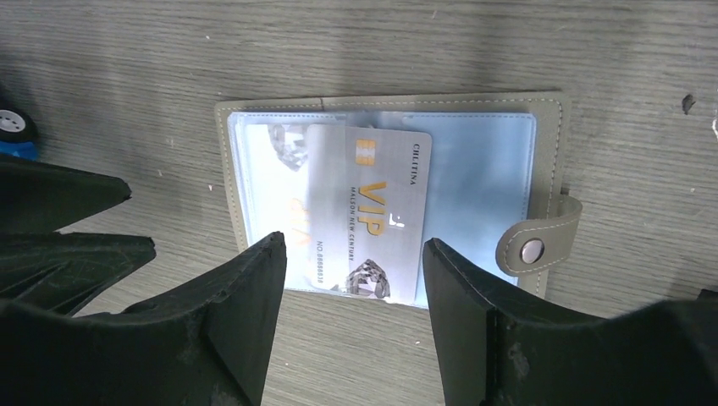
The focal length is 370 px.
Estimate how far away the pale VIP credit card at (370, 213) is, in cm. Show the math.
Actual size ≈ 5.5 cm
Edges: (308, 208), (422, 218)
Apparent size = √((422 - 308)² + (218 - 208)²) = 114 px
Distance = focal length × actual size / apparent size = 370 × 5.5 / 114 = 17.9 cm
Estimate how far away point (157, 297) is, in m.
0.09
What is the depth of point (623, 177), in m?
0.14
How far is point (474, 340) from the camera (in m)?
0.09
